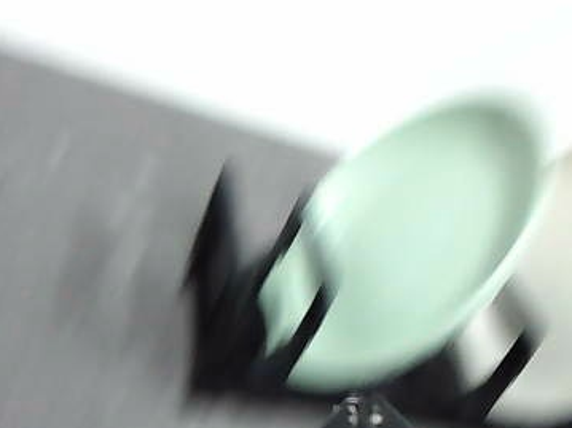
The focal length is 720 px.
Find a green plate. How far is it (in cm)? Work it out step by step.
Pixel: (418, 218)
Edge pixels: (268, 329), (542, 161)
Apparent size = sqrt((542 - 268)^2 + (329 - 161)^2) = 321 px
True size ≈ 18.3 cm
Distance from the camera = focal length * true size / apparent size = 720 * 18.3 / 321 = 41.0 cm
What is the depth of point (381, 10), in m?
0.752
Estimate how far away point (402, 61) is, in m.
0.787
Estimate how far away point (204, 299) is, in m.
0.412
